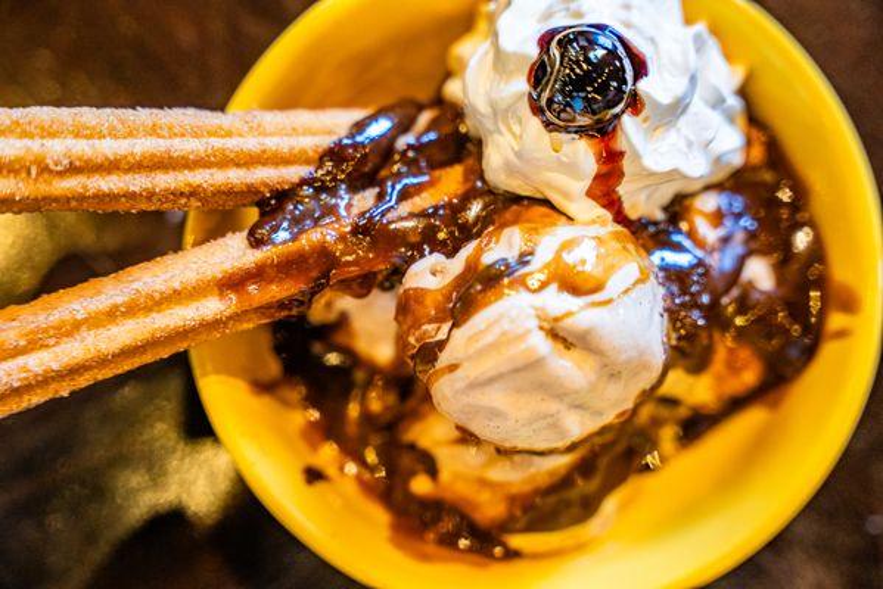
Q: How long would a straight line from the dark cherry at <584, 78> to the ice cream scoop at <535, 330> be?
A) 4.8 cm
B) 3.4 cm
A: A
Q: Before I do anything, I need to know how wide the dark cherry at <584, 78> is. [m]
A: 0.021 m
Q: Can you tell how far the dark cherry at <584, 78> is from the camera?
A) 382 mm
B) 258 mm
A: B
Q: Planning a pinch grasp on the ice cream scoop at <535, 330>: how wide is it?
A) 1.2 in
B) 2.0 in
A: B
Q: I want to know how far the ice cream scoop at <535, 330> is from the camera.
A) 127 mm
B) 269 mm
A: B
